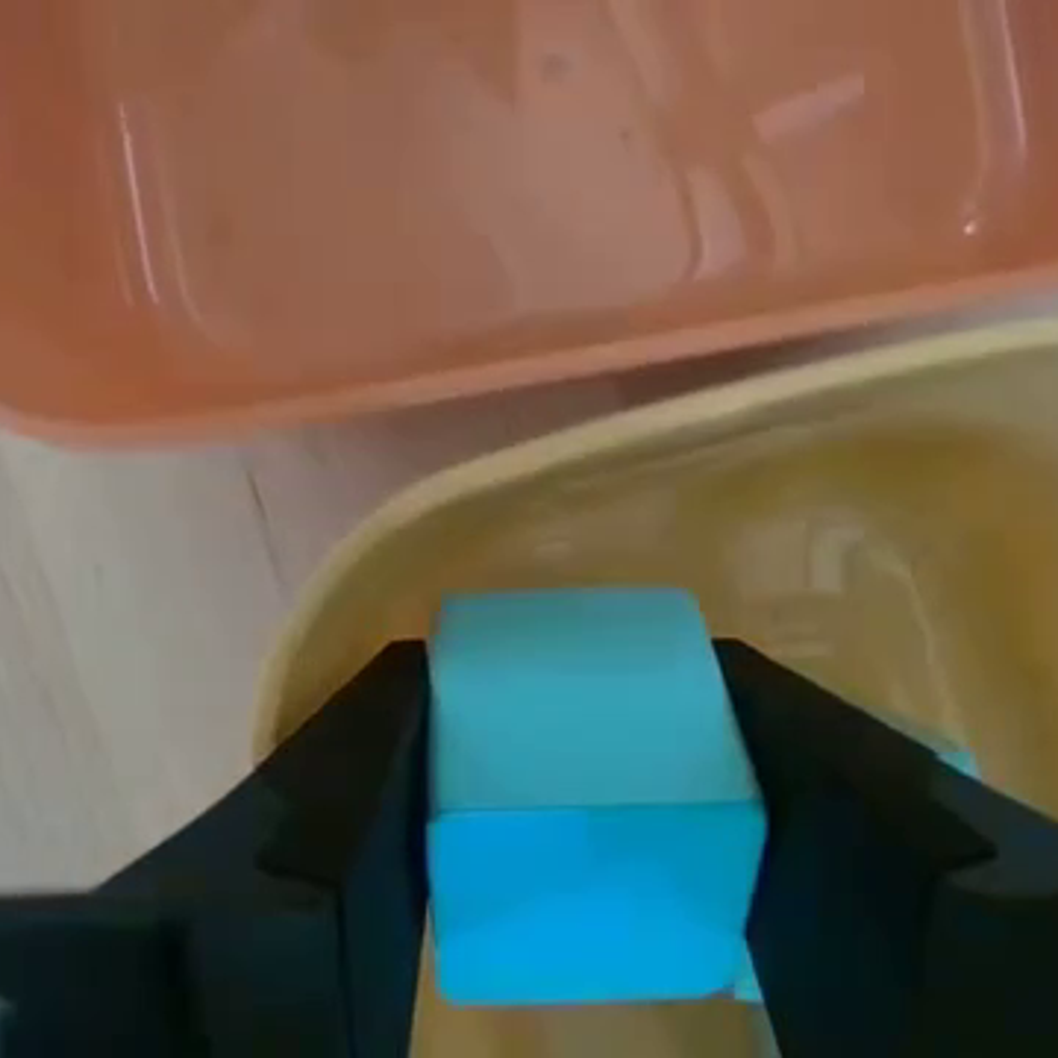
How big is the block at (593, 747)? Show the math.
True span: about 3.9 cm
Endpoints: (589, 592), (601, 1000)
Apparent span = sqrt((601 - 589)^2 + (1000 - 592)^2) = 408 px
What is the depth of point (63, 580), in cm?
15.0
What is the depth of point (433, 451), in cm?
14.7
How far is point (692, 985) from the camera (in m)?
0.086
